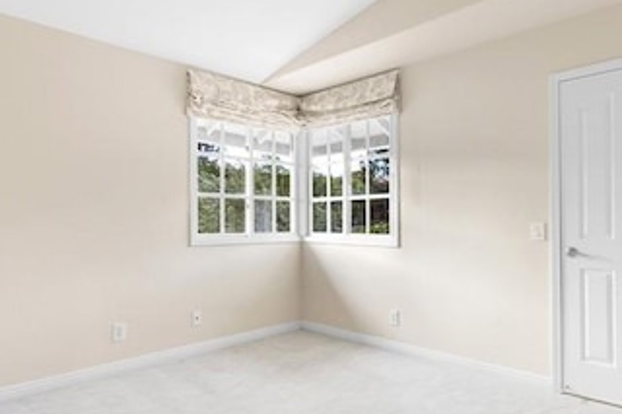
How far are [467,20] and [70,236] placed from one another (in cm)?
298

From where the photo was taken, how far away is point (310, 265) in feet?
16.3

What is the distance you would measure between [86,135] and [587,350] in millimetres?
3599

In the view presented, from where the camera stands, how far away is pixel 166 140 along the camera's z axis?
13.5 ft

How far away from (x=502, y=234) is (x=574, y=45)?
1.28 meters

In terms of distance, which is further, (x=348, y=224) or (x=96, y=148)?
(x=348, y=224)

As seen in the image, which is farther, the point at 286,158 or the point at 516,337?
the point at 286,158

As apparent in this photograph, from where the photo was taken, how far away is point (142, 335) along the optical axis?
392 cm

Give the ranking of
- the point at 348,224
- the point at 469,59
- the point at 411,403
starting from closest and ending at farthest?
the point at 411,403 < the point at 469,59 < the point at 348,224

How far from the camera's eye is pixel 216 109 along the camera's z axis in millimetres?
4366

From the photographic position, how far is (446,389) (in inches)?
128

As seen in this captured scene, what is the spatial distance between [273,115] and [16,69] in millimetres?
2037

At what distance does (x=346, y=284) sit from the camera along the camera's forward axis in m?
4.61

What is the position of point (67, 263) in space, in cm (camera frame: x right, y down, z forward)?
(-164, 39, 357)

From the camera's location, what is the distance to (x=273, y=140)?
493 cm

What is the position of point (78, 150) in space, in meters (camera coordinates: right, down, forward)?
(-1.59, -0.39, 3.64)

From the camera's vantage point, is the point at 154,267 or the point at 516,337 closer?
the point at 516,337

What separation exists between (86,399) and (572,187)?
10.8ft

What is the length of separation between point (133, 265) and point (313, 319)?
182cm

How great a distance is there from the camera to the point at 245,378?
358cm

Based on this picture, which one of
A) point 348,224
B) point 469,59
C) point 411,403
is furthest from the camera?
point 348,224

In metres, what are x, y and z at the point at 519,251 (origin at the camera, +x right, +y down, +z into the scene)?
(1.42, 0.30, 3.36)

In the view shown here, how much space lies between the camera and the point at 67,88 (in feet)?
11.8
